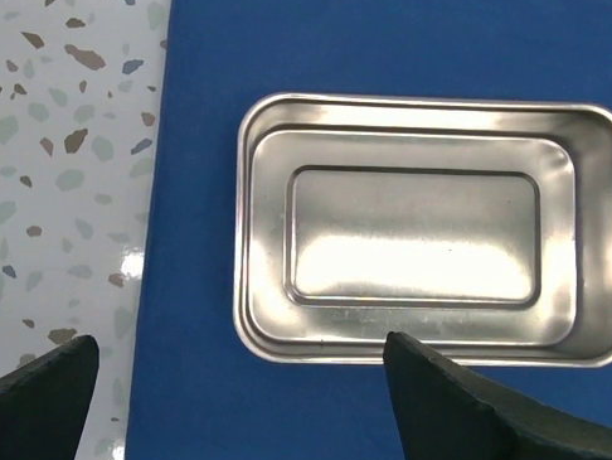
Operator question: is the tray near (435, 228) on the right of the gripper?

yes

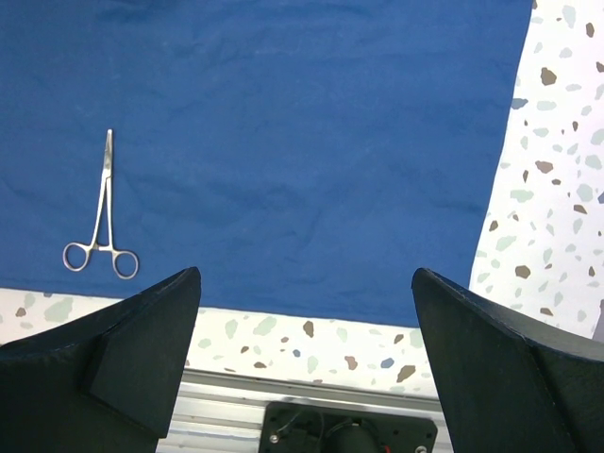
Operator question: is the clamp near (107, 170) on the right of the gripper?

no

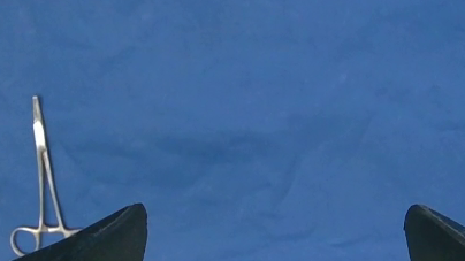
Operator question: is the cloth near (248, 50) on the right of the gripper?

no

